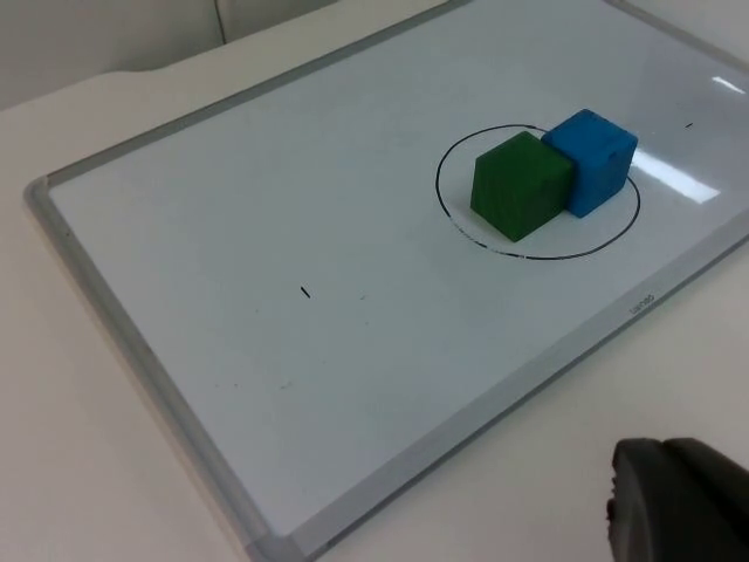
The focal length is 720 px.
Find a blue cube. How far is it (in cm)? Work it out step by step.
Location: (593, 158)
Edges: (566, 119), (615, 193)
Size in the image = sqrt((615 - 566)^2 + (193 - 119)^2) = 89 px
Actual size: about 6.7 cm
Distance = focal length * actual size / size in the image = 720 * 6.7 / 89 = 54.2 cm
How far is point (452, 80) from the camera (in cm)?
66.6
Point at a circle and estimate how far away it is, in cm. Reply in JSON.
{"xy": [550, 256], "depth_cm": 51.7}
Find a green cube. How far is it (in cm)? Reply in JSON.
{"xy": [521, 186], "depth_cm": 49.7}
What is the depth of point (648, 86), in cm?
65.0
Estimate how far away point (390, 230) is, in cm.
54.0
